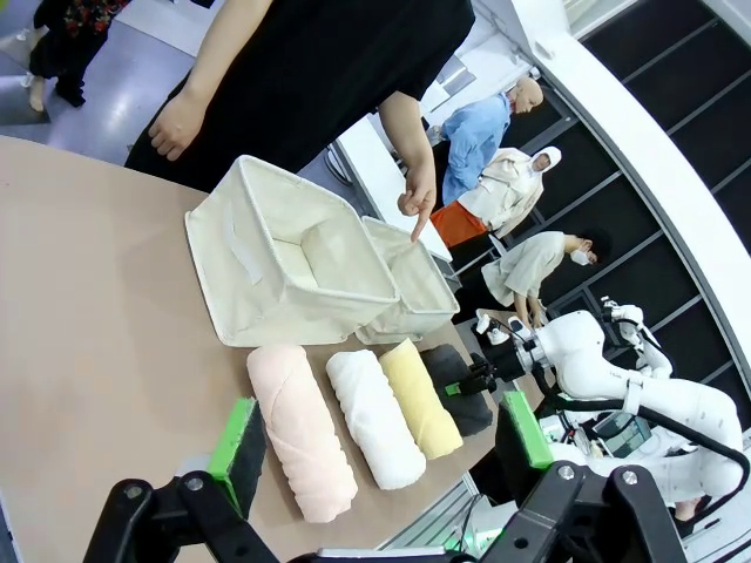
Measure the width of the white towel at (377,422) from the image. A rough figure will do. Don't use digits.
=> Three inches.
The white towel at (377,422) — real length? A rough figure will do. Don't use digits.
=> Eight inches.
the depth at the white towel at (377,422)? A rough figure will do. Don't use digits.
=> Twenty-three inches.
